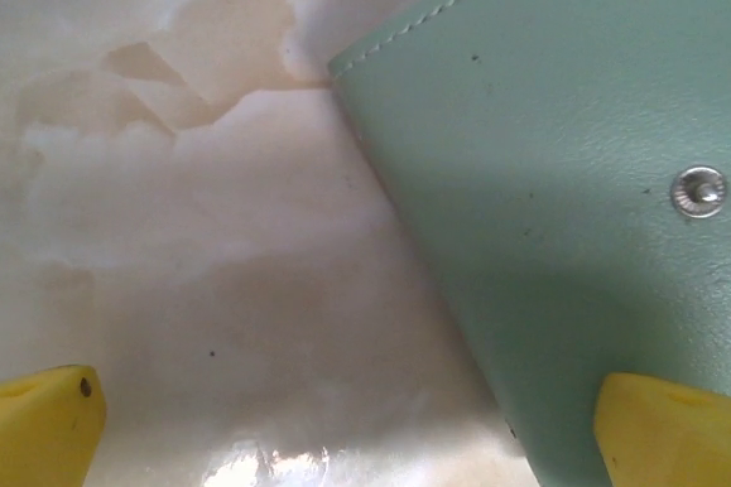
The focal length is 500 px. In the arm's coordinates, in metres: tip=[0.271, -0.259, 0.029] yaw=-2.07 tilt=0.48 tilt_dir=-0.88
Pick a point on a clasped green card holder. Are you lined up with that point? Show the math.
Clasped green card holder: at (532, 107)
Where the gripper would land: (334, 365)
Error right in the picture ≈ 0.030 m
Error up in the picture ≈ 0.053 m
Picture right, in the arm's axes = (cos(yaw), sin(yaw)) = (cos(-2.07), sin(-2.07)) = (-0.479, -0.878)
Picture up, in the arm's axes = (-sin(yaw), cos(yaw)) = (0.878, -0.479)
Move = error right · picture right + error up · picture up = 0.030 · (-0.479, -0.878) + 0.053 · (0.878, -0.479) = (0.032, -0.052) m
Target = tip + move = (0.271, -0.259) + (0.032, -0.052) = (0.303, -0.311) m
Distance to move = √(0.032² + (-0.052)²) = 0.061 m
Lined up (within 0.02 m)? 0.061 ≥ 0.02, so no
